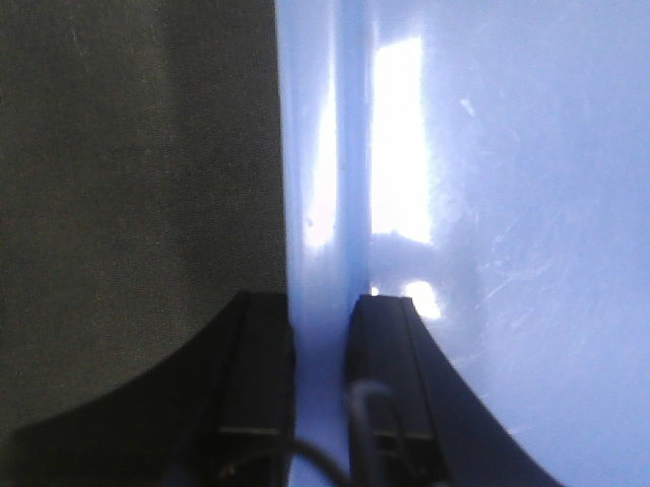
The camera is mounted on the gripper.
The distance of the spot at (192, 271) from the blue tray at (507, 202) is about 159 mm.
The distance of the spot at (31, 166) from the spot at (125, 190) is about 48 mm.
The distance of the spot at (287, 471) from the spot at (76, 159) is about 212 mm.
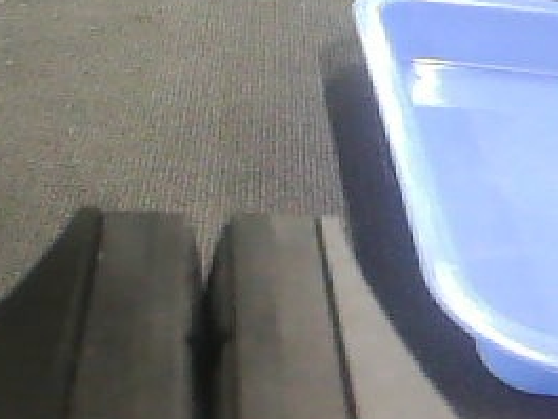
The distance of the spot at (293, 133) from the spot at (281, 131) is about 5 mm.
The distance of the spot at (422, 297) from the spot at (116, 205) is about 110 mm.
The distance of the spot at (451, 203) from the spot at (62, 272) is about 329 mm.
